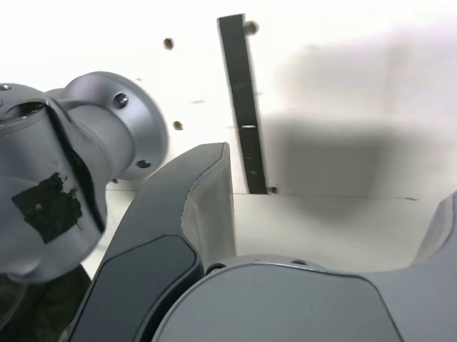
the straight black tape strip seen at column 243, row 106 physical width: 0.7 in
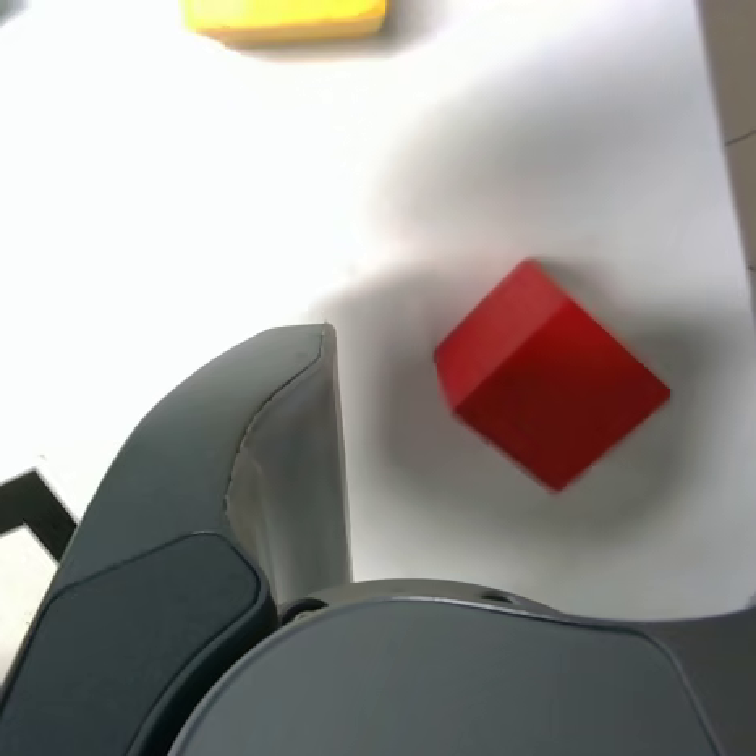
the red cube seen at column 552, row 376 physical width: 2.1 in
